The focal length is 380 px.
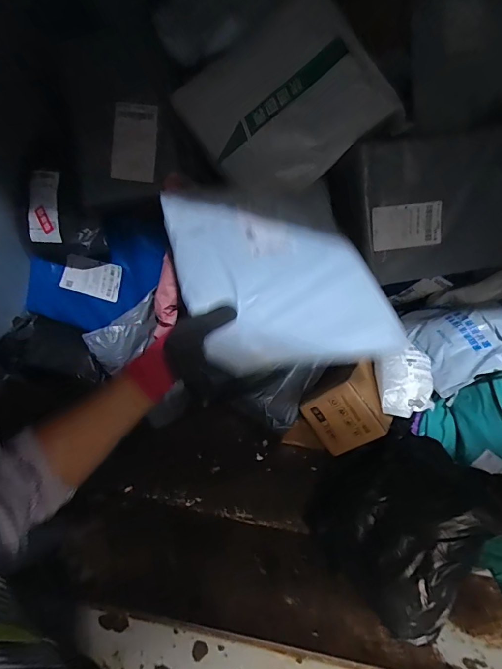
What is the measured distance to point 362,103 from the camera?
2.070 feet

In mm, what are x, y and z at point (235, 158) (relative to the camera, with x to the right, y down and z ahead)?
(-26, -300, 648)

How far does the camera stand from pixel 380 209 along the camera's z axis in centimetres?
66.8

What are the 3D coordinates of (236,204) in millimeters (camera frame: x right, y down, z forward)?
(-24, -210, 618)

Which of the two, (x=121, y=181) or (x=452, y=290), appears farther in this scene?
(x=452, y=290)

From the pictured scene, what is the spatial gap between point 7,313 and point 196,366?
43.8 centimetres

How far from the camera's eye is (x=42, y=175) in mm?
686

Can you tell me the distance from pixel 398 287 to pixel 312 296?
0.392m

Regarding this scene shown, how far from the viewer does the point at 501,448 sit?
589 millimetres

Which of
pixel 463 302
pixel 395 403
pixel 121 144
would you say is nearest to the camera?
pixel 395 403

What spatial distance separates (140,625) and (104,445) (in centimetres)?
23.2

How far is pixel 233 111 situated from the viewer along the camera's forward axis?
730mm

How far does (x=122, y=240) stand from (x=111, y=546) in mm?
518

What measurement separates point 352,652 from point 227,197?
65.2cm

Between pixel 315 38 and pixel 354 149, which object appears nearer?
pixel 354 149

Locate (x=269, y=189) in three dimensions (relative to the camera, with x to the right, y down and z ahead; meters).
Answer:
(0.031, -0.246, 0.644)

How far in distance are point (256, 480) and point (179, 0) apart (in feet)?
2.896

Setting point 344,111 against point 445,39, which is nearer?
point 344,111

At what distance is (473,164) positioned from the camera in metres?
0.684

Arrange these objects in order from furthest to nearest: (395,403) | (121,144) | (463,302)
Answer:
(463,302), (121,144), (395,403)

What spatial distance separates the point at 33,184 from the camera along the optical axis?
2.278 feet

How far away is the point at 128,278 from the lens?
30.51 inches

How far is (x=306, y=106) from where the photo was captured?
640mm
